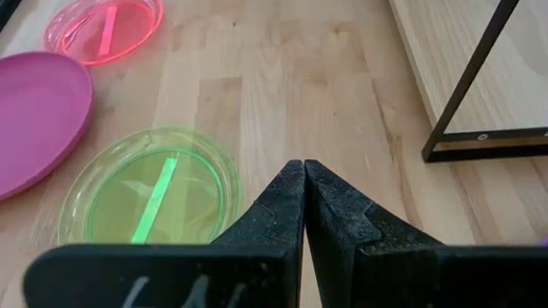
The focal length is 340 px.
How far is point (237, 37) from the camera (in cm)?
42.4
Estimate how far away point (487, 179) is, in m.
0.288
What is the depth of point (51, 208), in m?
0.310
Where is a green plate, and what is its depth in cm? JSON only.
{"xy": [155, 193], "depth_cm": 30.9}
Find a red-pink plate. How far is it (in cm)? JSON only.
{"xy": [12, 111], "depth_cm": 37.9}
